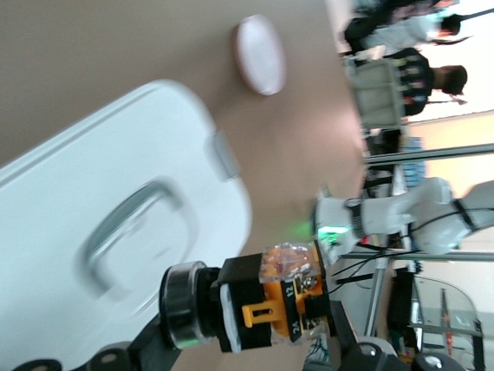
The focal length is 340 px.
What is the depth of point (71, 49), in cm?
39.9
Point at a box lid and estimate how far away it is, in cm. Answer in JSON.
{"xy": [90, 245], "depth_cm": 28.4}
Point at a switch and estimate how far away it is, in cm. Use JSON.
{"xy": [263, 309], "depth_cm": 13.1}
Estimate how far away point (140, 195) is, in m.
0.329
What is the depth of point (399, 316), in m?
1.747
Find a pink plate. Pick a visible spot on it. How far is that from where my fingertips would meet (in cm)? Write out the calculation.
Where the fingertips would meet: at (253, 315), depth: about 16.4 cm
Pink plate: at (259, 54), depth: about 78.7 cm
Ahead = object depth - fingertip depth = 78.7 - 16.4 = 62.3 cm
Right of the fingertips: about -2.5 cm
Down from the fingertips: about -37.8 cm
Straight-line distance = sqrt(ahead^2 + right^2 + down^2) = sqrt(62.3^2 + (-2.5)^2 + (-37.8)^2) = 72.9 cm
